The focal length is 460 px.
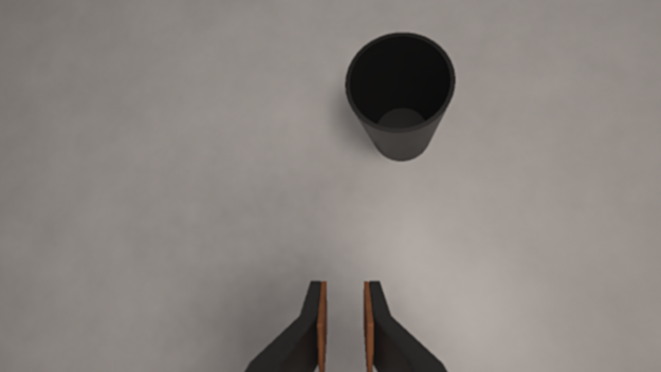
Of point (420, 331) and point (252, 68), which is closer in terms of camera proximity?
point (420, 331)

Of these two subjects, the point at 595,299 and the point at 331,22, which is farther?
the point at 331,22

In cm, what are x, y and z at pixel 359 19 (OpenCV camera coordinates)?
(2.6, -15.4, 42.4)

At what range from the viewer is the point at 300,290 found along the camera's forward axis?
376mm

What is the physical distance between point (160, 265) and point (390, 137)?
0.235 meters

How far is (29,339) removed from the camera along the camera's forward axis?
405 mm

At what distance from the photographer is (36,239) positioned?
0.427 metres

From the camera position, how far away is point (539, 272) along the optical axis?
0.349 meters

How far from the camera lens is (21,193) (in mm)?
441

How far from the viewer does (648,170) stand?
35.3cm

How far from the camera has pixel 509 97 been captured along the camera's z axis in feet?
1.260

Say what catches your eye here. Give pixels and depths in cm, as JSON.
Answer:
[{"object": "cup", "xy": [400, 92], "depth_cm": 36.9}]

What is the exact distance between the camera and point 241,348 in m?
0.373

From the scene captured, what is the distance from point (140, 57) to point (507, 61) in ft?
1.135

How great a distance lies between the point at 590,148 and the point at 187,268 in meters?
0.347

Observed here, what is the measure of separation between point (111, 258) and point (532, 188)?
0.364 meters

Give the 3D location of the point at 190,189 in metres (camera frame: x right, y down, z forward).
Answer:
(-0.125, 0.003, 0.413)
